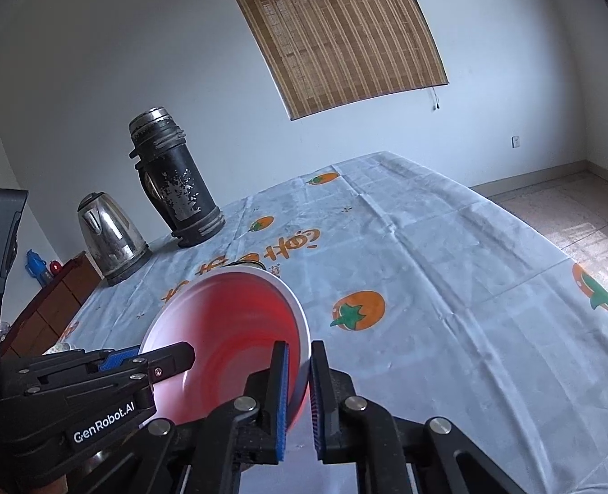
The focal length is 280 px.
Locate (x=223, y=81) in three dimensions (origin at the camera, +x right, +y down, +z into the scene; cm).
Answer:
(-50.7, -109.9, 152.5)

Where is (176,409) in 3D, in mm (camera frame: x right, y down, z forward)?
(-79, 98, 136)

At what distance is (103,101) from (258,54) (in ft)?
3.894

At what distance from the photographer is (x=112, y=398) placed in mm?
69

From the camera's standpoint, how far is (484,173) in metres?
1.843

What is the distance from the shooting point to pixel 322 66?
5.079 ft

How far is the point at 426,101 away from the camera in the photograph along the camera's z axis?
162.4 centimetres

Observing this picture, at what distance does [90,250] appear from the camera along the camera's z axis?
592 millimetres

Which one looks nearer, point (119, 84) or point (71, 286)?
point (119, 84)

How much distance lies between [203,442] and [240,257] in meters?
0.412

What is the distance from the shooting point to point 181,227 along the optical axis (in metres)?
0.592

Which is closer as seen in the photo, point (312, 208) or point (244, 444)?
point (244, 444)

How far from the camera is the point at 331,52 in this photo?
59.21 inches

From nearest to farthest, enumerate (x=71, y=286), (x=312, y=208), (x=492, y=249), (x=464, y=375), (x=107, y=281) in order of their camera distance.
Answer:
(x=464, y=375), (x=492, y=249), (x=312, y=208), (x=107, y=281), (x=71, y=286)

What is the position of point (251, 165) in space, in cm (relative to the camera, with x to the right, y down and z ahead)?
(-35.2, -56.1, 180.8)

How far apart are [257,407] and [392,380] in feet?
0.480

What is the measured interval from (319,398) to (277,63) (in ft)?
6.333

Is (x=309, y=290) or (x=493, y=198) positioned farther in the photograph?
(x=493, y=198)

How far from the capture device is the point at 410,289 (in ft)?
0.856

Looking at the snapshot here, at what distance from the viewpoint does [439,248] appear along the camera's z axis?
299 millimetres

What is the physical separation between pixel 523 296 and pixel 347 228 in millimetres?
270

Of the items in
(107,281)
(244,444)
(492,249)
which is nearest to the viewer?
(244,444)

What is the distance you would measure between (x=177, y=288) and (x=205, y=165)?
5.100 feet
